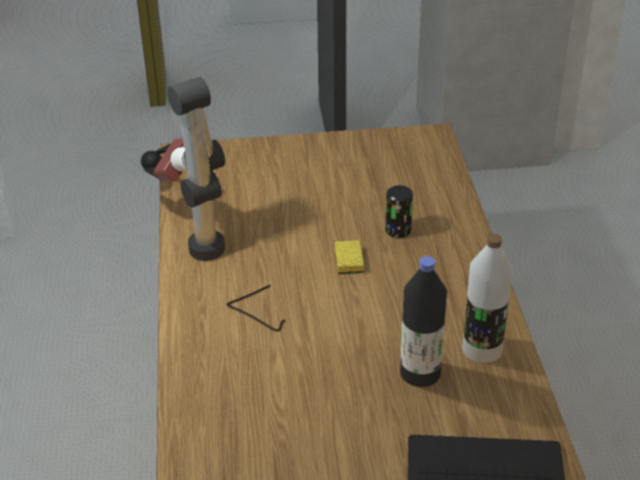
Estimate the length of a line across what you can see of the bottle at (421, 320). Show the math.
True span ~ 8.5 cm
Edges: (402, 320), (444, 322)
Apparent span = sqrt((444 - 402)**2 + (322 - 320)**2) = 42 px
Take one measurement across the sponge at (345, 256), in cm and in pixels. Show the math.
True span ~ 6.5 cm
Edges: (336, 258), (362, 255)
Apparent span = sqrt((362 - 336)**2 + (258 - 255)**2) = 26 px
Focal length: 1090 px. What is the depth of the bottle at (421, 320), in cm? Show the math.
Depth = focal length * true span / apparent span = 1090 * 8.5 / 42 = 220.6 cm
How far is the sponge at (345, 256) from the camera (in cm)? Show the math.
Depth = focal length * true span / apparent span = 1090 * 6.5 / 26 = 272.5 cm
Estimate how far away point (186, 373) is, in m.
2.36
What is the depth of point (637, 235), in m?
3.79
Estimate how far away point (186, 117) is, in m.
2.44
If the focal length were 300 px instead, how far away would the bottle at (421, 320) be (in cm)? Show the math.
Depth = focal length * true span / apparent span = 300 * 8.5 / 42 = 60.7 cm
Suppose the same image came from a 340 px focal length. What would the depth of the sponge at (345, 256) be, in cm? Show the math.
Depth = focal length * true span / apparent span = 340 * 6.5 / 26 = 85.0 cm
